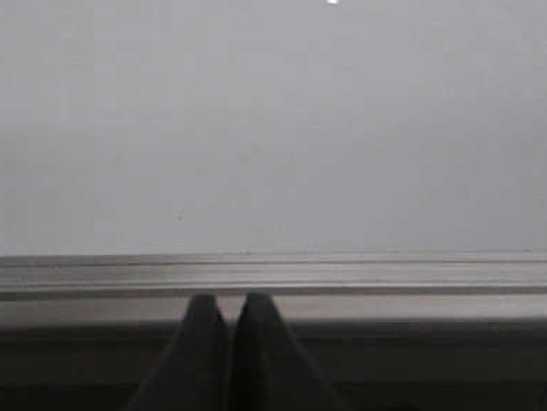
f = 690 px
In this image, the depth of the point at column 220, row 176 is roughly 0.186 m.
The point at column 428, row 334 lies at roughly 0.182 m from the camera.
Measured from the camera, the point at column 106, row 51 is 0.187 m away.
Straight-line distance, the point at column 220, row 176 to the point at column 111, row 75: 0.041 m.
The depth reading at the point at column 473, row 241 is 0.188 m.
